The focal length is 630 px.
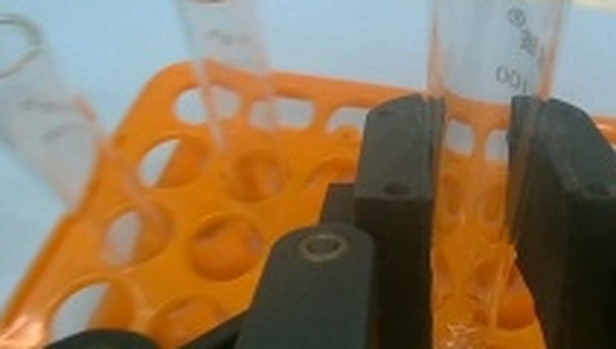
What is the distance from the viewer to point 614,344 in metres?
0.077

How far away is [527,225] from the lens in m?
0.086

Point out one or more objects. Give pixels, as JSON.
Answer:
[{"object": "clear glass test tube", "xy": [504, 39]}]

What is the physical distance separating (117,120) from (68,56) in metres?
0.046

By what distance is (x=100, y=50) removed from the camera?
0.282m

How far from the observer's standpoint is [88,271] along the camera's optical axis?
15.8 cm

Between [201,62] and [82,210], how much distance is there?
6.2 centimetres

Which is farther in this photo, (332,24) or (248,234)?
(332,24)

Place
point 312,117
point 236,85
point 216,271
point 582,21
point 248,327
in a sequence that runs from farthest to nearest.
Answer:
point 582,21 → point 312,117 → point 216,271 → point 236,85 → point 248,327

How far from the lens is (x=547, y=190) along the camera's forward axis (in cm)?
7.9

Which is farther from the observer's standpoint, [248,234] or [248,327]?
[248,234]

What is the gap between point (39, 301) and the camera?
155 millimetres

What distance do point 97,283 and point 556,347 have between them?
4.36 inches

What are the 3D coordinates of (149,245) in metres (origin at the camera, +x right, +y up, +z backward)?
(-0.037, -0.017, -0.162)

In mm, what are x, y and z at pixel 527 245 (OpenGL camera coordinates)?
(31, -10, -87)

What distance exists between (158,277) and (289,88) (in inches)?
2.60

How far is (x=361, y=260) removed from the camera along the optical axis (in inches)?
2.81

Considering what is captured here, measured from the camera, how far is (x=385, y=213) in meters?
0.078
